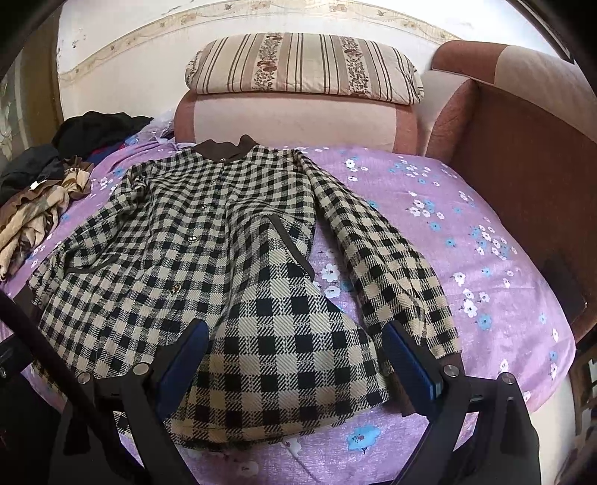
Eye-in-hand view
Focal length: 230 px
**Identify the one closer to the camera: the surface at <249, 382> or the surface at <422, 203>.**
surface at <249, 382>

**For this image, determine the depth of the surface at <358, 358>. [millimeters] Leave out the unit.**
164

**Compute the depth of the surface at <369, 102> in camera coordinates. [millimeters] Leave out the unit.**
561

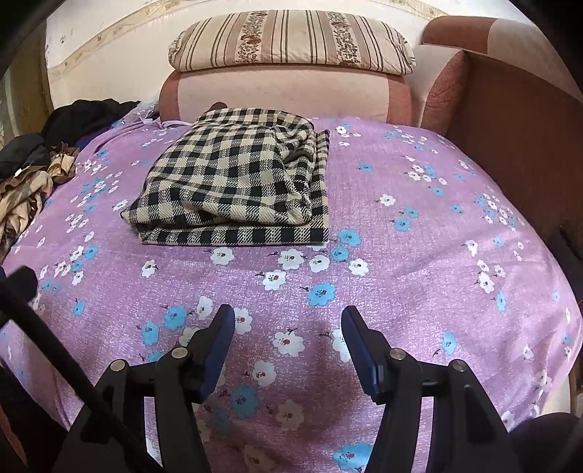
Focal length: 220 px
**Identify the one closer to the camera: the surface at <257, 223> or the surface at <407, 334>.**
surface at <407, 334>

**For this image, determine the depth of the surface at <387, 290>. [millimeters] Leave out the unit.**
174

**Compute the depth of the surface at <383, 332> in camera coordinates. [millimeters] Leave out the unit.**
147

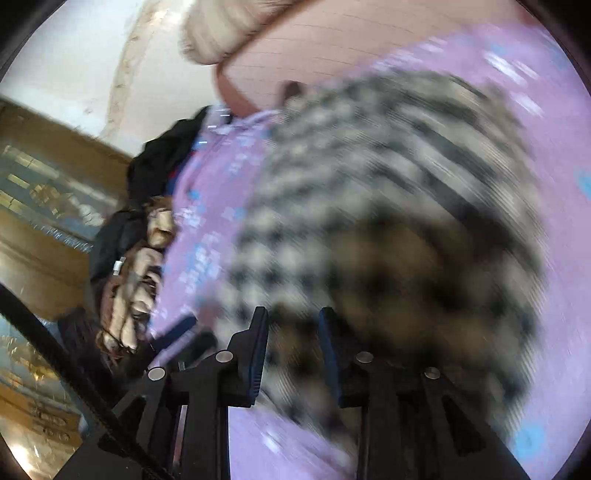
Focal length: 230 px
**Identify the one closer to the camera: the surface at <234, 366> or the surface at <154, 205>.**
surface at <234, 366>

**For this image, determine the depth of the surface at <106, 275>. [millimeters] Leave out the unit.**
463

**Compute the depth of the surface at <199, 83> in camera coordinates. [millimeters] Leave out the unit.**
633

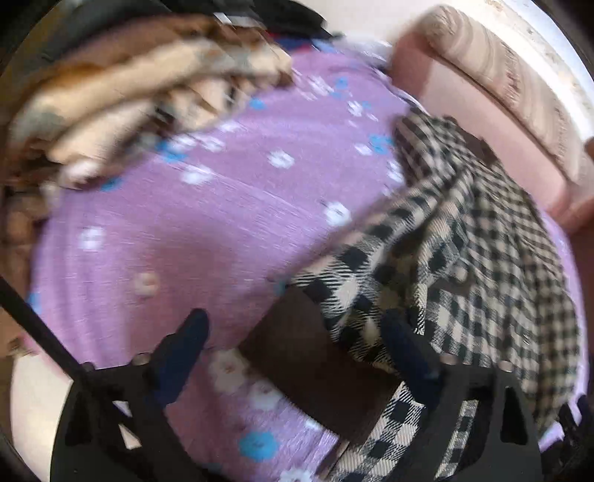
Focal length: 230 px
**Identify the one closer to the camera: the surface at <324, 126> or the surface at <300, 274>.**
surface at <300, 274>

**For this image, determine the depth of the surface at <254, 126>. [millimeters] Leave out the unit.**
238

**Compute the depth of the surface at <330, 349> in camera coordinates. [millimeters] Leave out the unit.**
108

